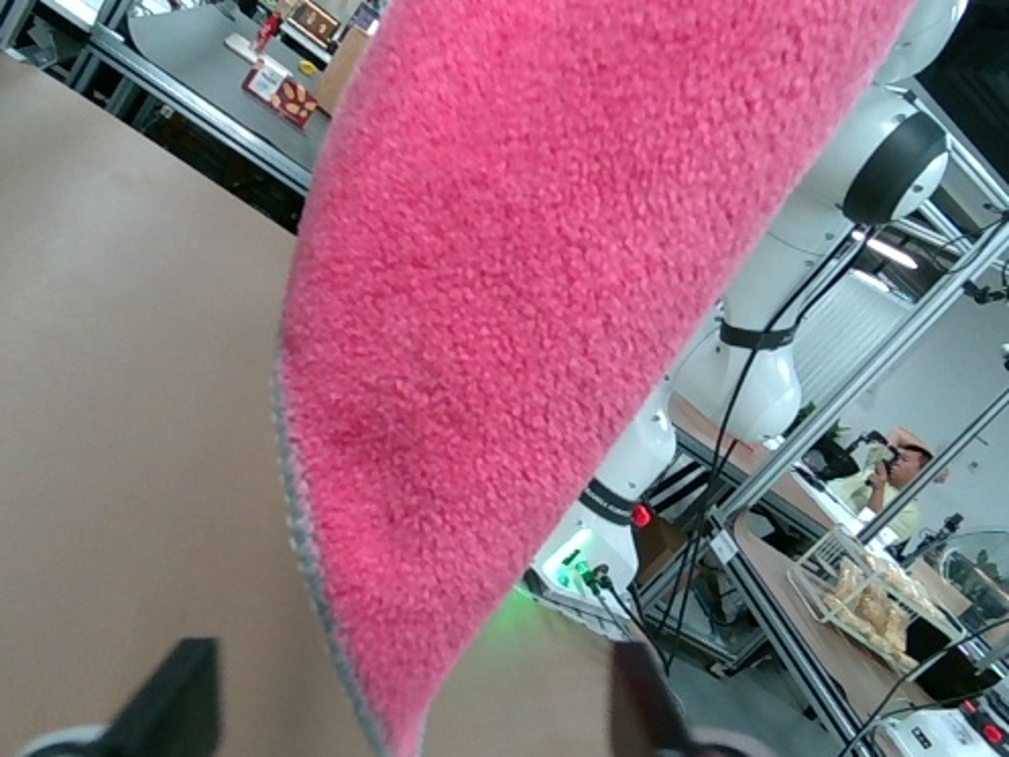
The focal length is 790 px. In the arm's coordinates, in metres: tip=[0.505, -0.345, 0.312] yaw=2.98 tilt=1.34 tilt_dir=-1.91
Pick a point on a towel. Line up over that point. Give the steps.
Towel: at (611, 64)
Going straight down, the gripper lands at: (416, 665)
Error right in the image: about -0.037 m (as if seen from straight overhead; perspective puts the point's pixel right of the landing spot)
Error up in the image: about 0.033 m
Image right, in the arm's axes = (cos(yaw), sin(yaw)) = (cos(2.98), sin(2.98)) = (-0.987, 0.161)
Image up, in the arm's axes = (-sin(yaw), cos(yaw)) = (-0.161, -0.987)
Move = error right * image right + error up * image up = -0.037 * (-0.987, 0.161) + 0.033 * (-0.161, -0.987) = (0.031, -0.039) m
Goal = tip + move = (0.505, -0.345) + (0.031, -0.039) = (0.536, -0.384) m
Distance to move = sqrt(0.031^2 + (-0.039)^2) = 0.050 m
Lined up already (within 0.02 m)? 0.050 >= 0.02, so no
